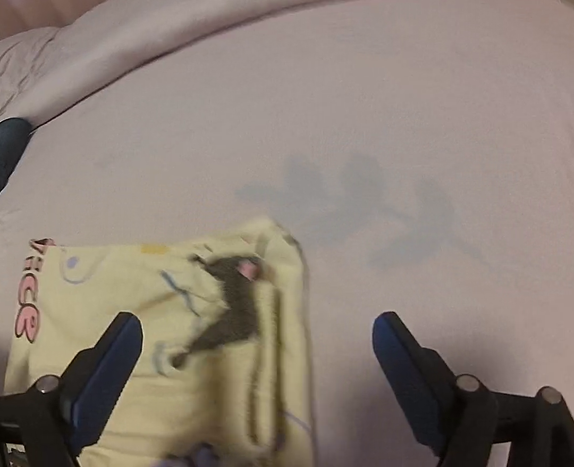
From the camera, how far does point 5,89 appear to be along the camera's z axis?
0.674 metres

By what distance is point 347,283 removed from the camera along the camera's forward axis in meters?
0.170

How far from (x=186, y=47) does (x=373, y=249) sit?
516 mm

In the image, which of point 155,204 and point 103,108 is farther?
point 103,108

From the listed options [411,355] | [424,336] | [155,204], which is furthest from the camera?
[155,204]

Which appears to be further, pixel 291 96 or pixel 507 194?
pixel 291 96

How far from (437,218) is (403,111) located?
0.107m

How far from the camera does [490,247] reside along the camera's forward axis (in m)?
0.153

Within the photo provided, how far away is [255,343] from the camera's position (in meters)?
0.159

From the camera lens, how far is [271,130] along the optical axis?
0.874 feet

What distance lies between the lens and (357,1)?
411mm

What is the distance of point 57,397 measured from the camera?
0.192 feet

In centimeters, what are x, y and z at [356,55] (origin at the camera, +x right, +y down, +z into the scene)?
(7.8, -18.9, 30.6)

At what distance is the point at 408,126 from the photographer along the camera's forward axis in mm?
224

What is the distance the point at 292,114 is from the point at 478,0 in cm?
39.1

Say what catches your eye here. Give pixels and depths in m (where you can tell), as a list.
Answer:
- bed [446,105]: 0.226 m
- pants [175,339]

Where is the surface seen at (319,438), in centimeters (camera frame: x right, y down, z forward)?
(1.7, 9.6, 13.2)

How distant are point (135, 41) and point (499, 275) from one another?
2.085 ft
